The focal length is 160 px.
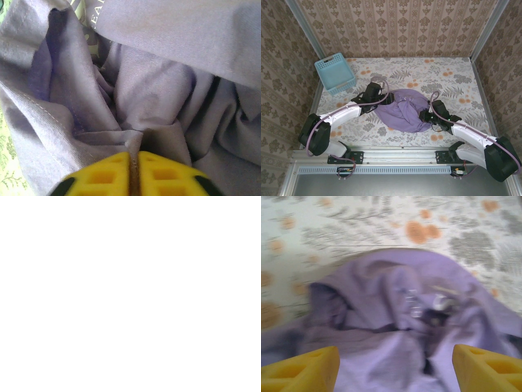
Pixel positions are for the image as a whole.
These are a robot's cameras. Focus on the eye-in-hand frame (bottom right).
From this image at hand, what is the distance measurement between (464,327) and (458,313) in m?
0.017

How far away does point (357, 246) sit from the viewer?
0.230 metres

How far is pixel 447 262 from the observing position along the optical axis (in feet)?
0.868

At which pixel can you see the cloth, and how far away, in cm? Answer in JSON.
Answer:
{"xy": [396, 330], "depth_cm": 18.1}

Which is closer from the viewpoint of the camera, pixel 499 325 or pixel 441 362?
pixel 441 362

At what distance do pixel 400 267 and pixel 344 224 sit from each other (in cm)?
11.3

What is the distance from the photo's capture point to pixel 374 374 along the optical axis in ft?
0.522

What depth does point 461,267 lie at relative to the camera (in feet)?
0.900

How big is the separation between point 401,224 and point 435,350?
21.6 centimetres

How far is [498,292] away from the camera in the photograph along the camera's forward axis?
0.347 meters

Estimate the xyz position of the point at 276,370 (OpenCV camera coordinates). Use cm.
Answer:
(-4.9, 3.2, 6.7)

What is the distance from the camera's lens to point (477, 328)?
16.9 centimetres

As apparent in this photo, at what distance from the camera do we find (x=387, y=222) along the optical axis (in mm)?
266

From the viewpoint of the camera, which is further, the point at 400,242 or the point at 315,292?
the point at 400,242

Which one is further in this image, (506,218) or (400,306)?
(506,218)

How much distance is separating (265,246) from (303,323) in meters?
0.104

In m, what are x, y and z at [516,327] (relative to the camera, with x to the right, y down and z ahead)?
(0.186, 0.050, 0.236)

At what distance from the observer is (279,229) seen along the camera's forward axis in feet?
0.627
